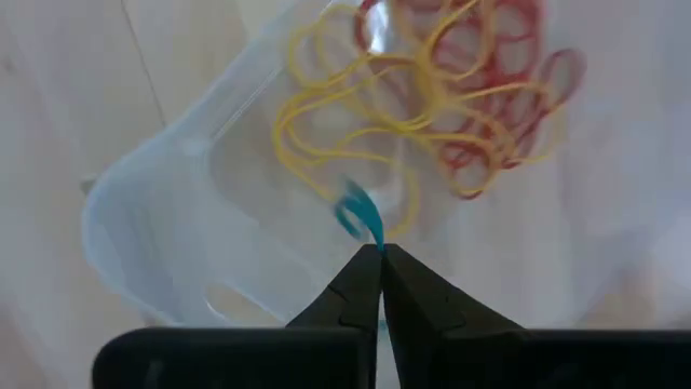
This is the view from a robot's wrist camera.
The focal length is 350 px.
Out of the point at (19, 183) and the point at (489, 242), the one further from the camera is the point at (489, 242).
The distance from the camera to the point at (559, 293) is 22.7 centimeters.
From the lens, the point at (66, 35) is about 14.0 centimeters away.
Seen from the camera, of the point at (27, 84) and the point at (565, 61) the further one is the point at (565, 61).
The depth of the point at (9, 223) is 15.5 centimeters.
